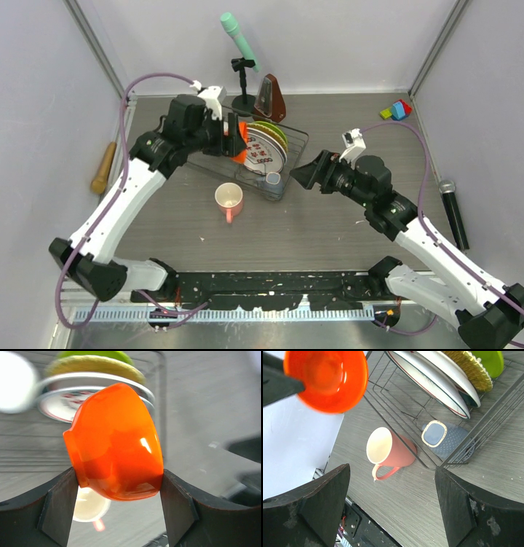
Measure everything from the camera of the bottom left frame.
Q: how wide the orange-red bowl seen at [117, 443] is?
A: 6.6 cm
Q: Pick the farther one: the blurred white bowl seen at [1, 387] or the orange-red bowl seen at [117, 443].
A: the blurred white bowl
Q: Measure the straight-line distance from the blurred white bowl seen at [1, 387] to the orange-red bowl seen at [117, 443].
A: 32.0 cm
